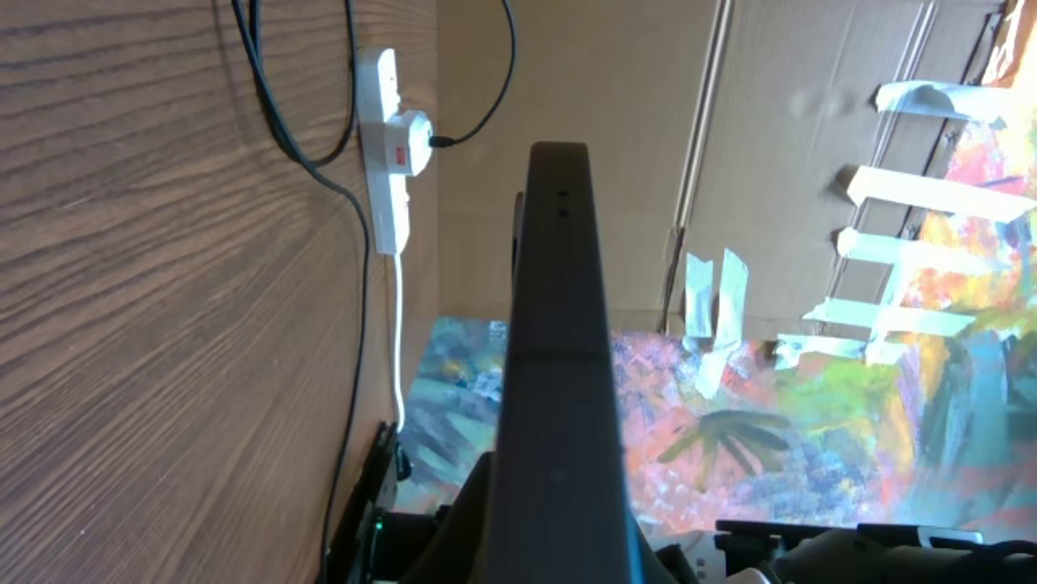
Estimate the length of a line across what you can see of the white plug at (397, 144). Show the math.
True span ≈ 19.5 cm
Edge pixels: (386, 49), (408, 234)
Apparent span = √((408 - 386)² + (234 - 49)²) = 186 px
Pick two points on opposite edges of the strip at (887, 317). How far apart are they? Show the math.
True span ≈ 32.0 cm
Edge pixels: (813, 308), (966, 327)
Apparent span = √((966 - 813)² + (327 - 308)²) = 154 px
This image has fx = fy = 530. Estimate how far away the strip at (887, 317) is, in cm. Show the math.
Depth = focal length × true span / apparent span = 530 × 32.0 / 154 = 110.1 cm
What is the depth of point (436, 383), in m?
1.150
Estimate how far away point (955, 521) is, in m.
1.275
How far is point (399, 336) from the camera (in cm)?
65.2
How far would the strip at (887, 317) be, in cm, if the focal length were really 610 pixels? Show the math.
Depth = focal length × true span / apparent span = 610 × 32.0 / 154 = 126.8 cm
